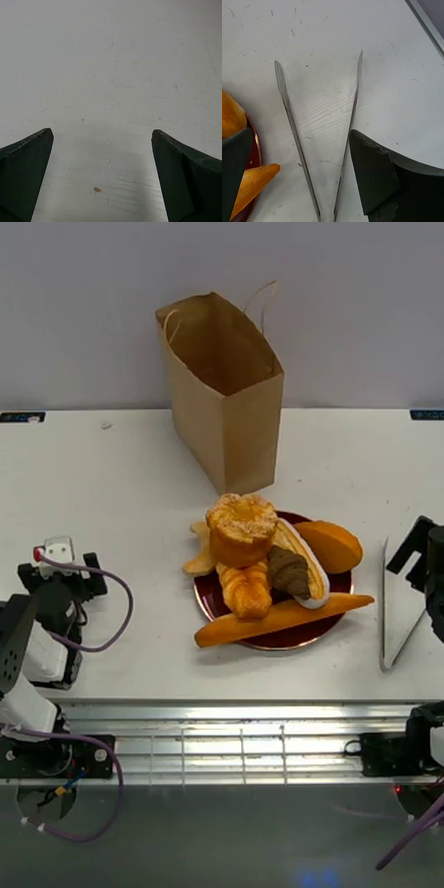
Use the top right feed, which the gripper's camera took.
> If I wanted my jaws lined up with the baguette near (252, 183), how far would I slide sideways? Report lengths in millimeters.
It's 66 millimeters left.
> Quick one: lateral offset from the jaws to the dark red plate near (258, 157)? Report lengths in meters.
Just about 0.078 meters left.
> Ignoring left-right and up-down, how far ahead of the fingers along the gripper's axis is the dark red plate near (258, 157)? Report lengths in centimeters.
That'd be 5.2 centimeters.
